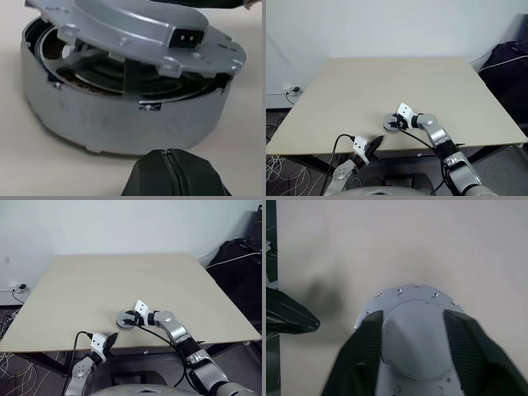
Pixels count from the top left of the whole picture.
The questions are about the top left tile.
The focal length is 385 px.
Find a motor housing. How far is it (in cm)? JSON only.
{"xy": [117, 105], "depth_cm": 13.1}
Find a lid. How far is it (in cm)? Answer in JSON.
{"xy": [134, 24], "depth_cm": 12.8}
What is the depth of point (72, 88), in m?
0.133
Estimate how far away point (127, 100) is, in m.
0.130
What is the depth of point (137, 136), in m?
0.145
